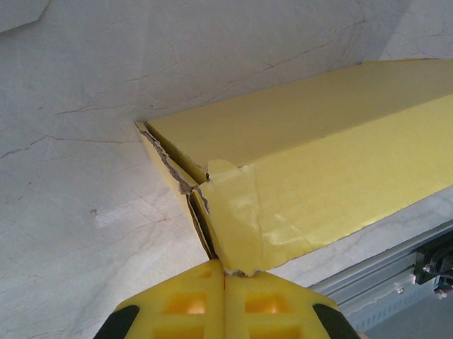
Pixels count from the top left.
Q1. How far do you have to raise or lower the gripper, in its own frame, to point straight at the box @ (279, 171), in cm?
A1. I'd say 3.1 centimeters up.

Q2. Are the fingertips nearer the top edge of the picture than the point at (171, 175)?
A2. No.

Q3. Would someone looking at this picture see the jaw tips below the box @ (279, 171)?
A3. Yes.

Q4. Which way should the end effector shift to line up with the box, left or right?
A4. Confirmed: right.

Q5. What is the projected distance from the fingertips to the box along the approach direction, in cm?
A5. Estimated 1.6 centimeters.

